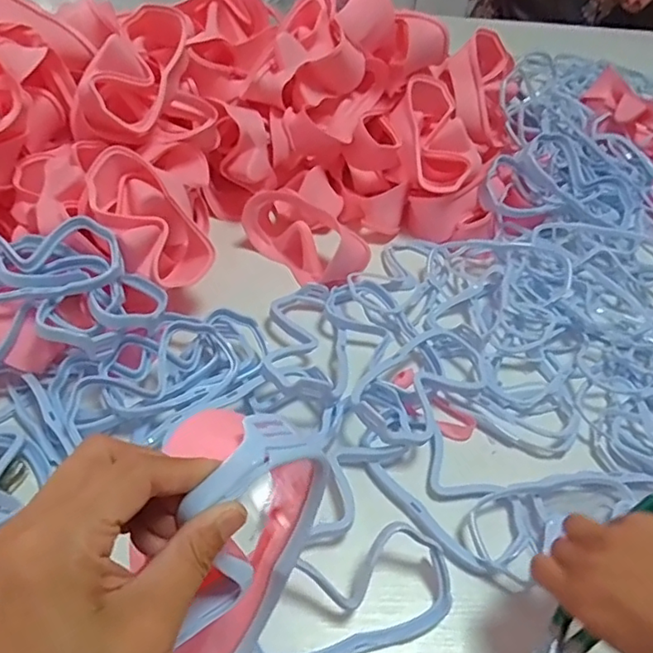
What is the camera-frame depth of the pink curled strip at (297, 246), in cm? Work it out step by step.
Opposite edges: (255, 194), (358, 272)
Actual size across the line of sight ≈ 14.2 cm
Apparent size = √((358 - 255)² + (272 - 194)²) = 129 px
Focal length ≈ 570 px
Depth = focal length · actual size / apparent size = 570 · 14.2 / 129 = 62.7 cm
